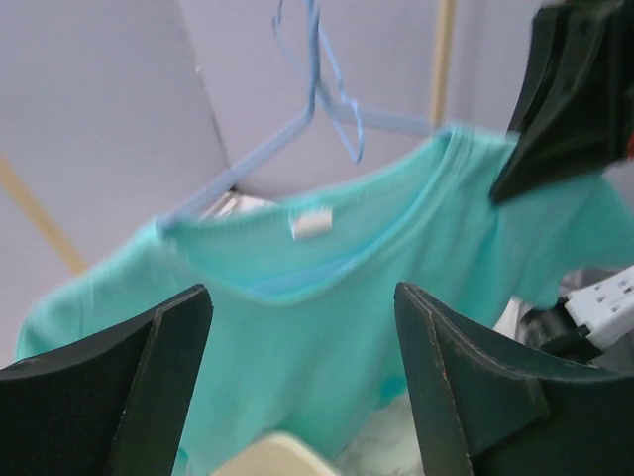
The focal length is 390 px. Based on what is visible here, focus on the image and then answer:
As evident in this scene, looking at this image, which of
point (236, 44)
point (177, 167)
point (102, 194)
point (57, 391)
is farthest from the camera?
point (177, 167)

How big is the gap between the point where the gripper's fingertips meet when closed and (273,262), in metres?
0.116

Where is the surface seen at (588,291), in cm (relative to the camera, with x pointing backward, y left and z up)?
(-48.3, -33.7, -6.0)

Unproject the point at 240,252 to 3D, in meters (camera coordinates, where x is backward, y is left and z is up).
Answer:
(-0.251, 0.052, -0.006)

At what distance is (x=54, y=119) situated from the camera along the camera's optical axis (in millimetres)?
628

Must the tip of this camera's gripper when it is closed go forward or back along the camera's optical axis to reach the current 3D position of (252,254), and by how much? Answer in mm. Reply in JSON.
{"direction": "forward", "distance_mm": 105}

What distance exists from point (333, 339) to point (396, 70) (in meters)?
0.542

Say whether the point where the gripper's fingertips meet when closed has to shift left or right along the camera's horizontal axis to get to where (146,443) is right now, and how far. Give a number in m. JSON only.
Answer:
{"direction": "left", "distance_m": 0.035}

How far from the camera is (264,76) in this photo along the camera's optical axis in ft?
2.674

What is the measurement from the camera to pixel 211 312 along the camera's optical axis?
15.1cm

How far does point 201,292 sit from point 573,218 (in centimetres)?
30.8

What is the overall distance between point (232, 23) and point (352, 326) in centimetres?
70.4

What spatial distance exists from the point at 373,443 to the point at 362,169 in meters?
0.547

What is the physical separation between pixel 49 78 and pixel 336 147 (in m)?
0.527

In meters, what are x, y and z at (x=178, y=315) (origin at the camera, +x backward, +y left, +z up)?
(-0.116, 0.042, -0.022)

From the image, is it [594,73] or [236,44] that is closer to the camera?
[594,73]

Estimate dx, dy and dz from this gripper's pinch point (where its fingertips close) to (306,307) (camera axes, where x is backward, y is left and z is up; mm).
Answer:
(-140, 3, -30)

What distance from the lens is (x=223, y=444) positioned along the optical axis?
13.85 inches

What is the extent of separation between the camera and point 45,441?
61mm

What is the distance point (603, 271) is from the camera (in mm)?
708

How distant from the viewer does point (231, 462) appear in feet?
1.194

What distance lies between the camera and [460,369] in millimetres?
83

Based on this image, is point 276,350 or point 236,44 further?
point 236,44

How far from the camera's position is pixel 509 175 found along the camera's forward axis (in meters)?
0.258

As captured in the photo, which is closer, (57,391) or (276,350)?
(57,391)

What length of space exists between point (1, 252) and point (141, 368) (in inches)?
26.91

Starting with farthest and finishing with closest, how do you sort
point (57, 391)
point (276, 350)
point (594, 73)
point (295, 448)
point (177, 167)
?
point (177, 167) → point (295, 448) → point (276, 350) → point (594, 73) → point (57, 391)
